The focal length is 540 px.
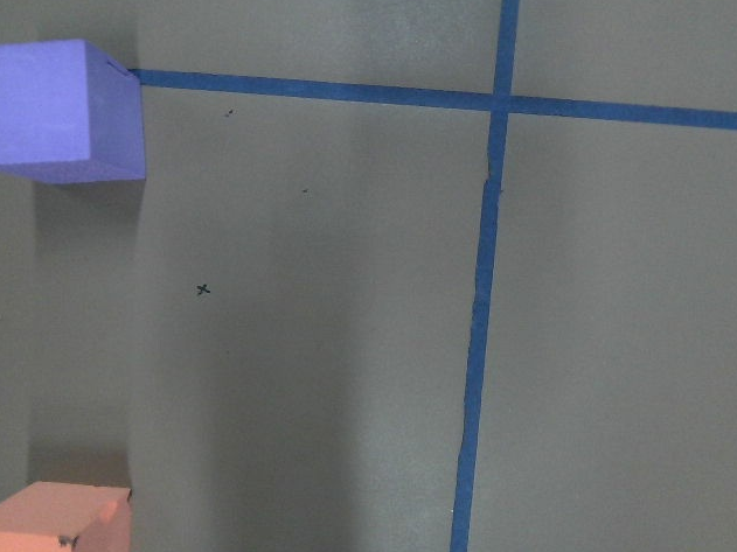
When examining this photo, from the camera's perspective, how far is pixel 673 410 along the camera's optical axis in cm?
31.6

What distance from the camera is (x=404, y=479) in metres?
0.322

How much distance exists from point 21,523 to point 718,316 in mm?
398

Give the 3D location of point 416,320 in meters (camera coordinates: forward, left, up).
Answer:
(0.320, -0.028, -0.026)

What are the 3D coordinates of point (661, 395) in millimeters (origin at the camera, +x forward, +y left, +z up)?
(316, -172, -70)

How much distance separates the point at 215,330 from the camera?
0.324 meters

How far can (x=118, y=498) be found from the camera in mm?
314

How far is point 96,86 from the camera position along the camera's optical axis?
271mm

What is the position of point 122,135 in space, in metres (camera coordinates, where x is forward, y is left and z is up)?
(0.296, 0.135, 0.077)

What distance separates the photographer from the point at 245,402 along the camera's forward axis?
12.76 inches

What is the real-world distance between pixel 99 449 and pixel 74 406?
30 millimetres

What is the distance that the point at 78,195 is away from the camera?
0.325 m

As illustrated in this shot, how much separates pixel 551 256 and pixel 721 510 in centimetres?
18.0

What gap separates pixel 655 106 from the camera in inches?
12.27

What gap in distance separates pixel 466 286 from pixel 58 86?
9.36 inches

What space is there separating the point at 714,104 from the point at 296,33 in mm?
248

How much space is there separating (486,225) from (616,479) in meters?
0.168

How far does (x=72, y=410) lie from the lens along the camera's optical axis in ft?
1.075
